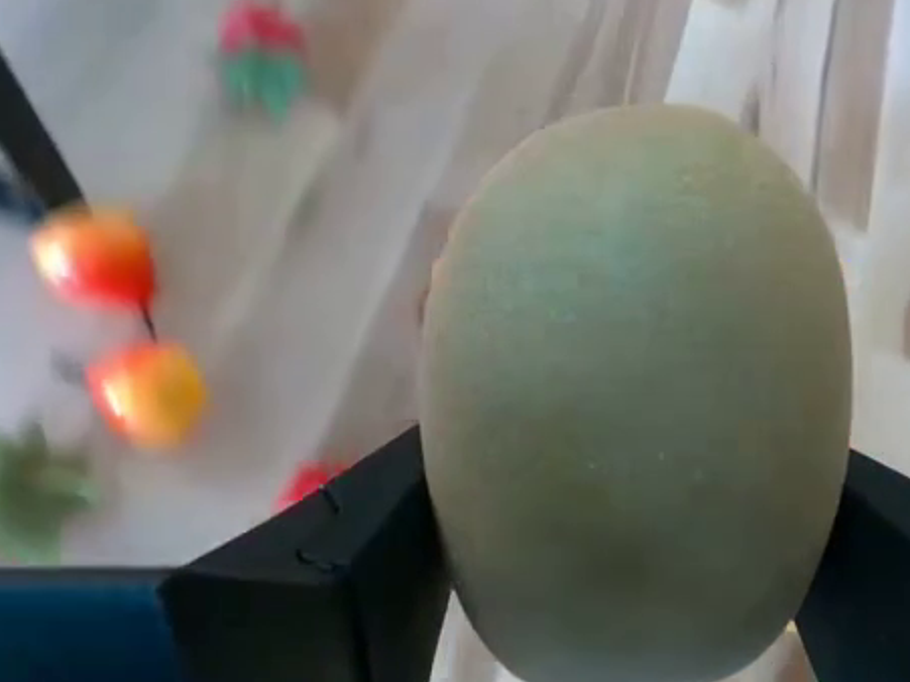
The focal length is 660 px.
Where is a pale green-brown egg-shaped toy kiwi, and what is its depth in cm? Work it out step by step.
Location: (636, 372)
Endpoints: (420, 400), (848, 400)
Apparent span = 848 - 420 = 428 px
Physical span ≈ 4.6 cm
Distance from the camera = focal length * physical span / apparent span = 660 * 4.6 / 428 = 7.1 cm
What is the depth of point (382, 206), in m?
0.27
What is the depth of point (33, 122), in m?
0.18
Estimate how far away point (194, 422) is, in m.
0.22
